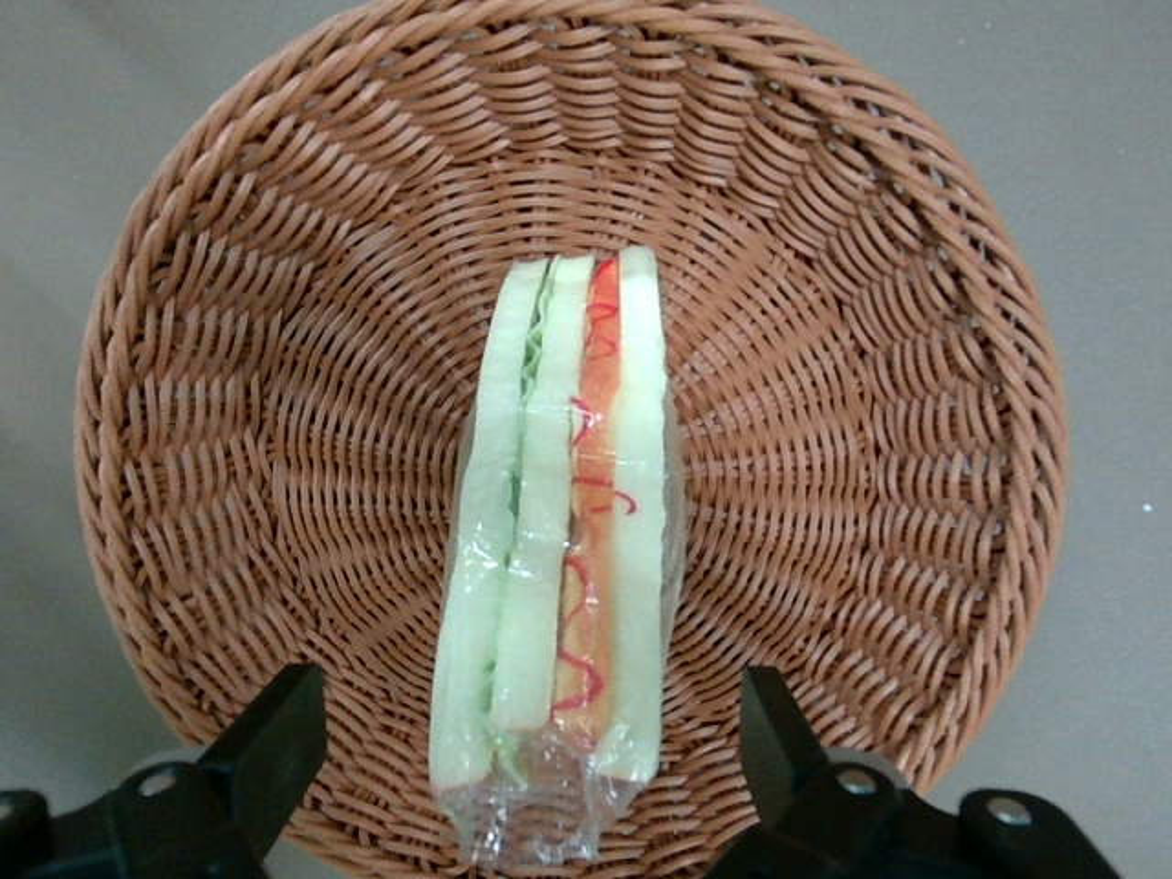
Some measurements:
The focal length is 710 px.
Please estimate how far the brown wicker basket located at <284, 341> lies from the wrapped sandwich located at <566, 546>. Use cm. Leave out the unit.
14.6

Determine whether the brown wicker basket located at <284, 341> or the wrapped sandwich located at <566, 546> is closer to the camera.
wrapped sandwich

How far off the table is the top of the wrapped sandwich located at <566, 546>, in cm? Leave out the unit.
13.2

